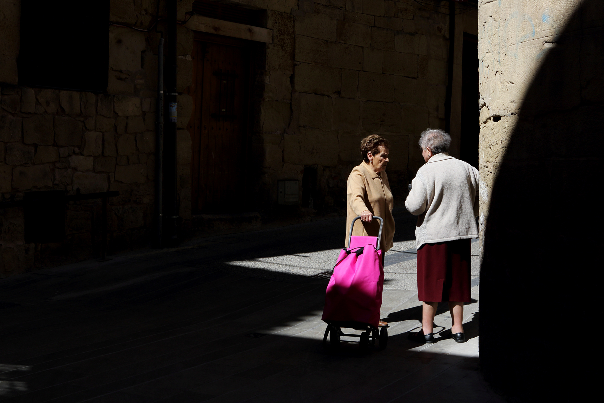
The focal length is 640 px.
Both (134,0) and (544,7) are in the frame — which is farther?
(134,0)

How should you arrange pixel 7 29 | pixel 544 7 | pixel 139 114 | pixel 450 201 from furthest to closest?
1. pixel 139 114
2. pixel 7 29
3. pixel 450 201
4. pixel 544 7

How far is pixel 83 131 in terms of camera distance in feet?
23.4

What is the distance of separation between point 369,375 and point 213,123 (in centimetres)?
586

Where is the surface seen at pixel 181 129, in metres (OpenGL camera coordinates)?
(-1.53, 0.90, -8.12)

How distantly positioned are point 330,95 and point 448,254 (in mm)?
6049

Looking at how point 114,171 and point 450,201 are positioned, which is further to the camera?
point 114,171

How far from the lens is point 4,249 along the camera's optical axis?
650 cm

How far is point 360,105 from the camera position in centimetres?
1024

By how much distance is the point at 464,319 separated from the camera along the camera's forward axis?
15.7 ft

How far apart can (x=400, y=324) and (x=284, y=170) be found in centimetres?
493

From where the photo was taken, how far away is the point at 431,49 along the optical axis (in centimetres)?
1122

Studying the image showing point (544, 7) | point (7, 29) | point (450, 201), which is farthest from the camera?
point (7, 29)

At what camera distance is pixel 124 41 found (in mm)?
7473

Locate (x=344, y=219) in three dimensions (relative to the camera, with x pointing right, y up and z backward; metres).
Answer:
(0.67, -0.28, -10.09)

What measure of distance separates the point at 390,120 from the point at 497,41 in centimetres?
734

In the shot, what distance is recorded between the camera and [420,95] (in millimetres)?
11125

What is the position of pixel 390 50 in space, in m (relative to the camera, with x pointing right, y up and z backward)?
(1.45, 2.47, -10.59)

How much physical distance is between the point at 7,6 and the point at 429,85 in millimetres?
7114

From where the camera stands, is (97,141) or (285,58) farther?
(285,58)

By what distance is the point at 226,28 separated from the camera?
860 centimetres

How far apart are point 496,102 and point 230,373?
206 cm

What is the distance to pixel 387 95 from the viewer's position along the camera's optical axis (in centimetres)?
1059
